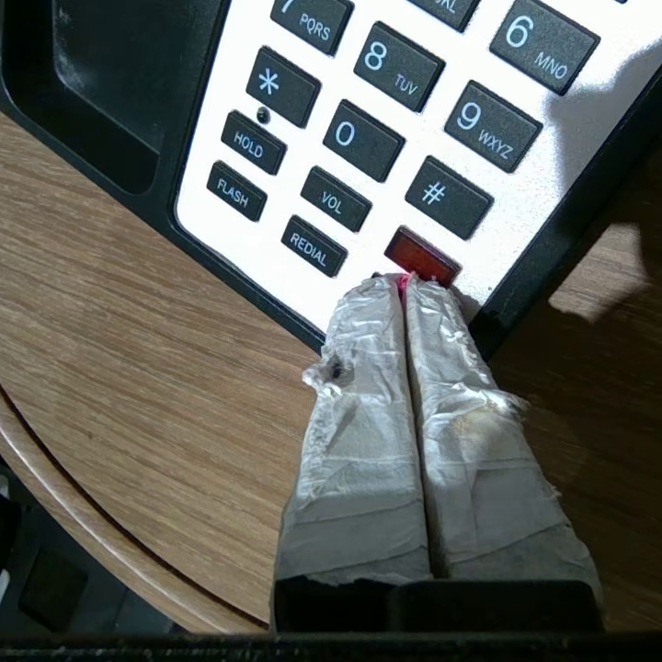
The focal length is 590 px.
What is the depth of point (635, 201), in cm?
11.8
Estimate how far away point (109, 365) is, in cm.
20.2
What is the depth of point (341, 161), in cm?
11.5
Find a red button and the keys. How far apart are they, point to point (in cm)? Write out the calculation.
Red button: pixel (420, 256), depth ≈ 11.6 cm
Keys: pixel (364, 138), depth ≈ 11.1 cm
Gap across the image ≈ 2.4 cm
Depth gap = 11.6 − 11.1 = 0.5 cm
Distance = √(gap across the image² + depth gap²) = √(2.4² + 0.5²) = 2.5 cm
